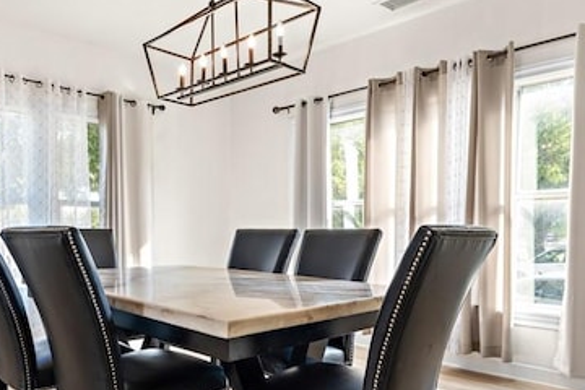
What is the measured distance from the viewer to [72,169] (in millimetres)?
4139

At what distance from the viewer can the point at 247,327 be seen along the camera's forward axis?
4.53 ft

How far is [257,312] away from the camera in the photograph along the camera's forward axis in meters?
1.46

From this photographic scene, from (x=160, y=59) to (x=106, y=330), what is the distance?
3963 mm

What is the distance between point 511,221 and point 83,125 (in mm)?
3450

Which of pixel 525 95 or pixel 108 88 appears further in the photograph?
pixel 108 88

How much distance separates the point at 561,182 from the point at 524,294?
0.79 m

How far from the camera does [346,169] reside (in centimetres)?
461

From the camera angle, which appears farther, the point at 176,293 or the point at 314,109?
the point at 314,109

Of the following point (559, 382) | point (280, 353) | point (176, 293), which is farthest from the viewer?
point (559, 382)

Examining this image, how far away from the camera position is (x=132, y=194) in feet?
14.8

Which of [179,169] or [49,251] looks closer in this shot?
[49,251]

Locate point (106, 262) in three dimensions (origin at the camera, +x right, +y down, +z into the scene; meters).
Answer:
(-1.28, 0.46, 3.30)

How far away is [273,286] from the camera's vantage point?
213 centimetres

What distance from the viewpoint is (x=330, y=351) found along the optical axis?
2373 millimetres

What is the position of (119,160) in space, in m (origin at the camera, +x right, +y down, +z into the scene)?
(-1.57, -0.31, 4.39)

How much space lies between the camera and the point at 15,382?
1937 mm

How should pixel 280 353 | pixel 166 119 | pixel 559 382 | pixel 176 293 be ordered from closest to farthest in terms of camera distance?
pixel 176 293
pixel 280 353
pixel 559 382
pixel 166 119

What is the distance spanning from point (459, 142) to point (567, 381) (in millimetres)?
1689

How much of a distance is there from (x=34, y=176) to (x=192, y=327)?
3.10 meters

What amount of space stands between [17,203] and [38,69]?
118 cm

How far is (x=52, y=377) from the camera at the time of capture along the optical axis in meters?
1.94

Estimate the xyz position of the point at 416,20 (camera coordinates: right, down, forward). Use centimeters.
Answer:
(96, -137, 408)
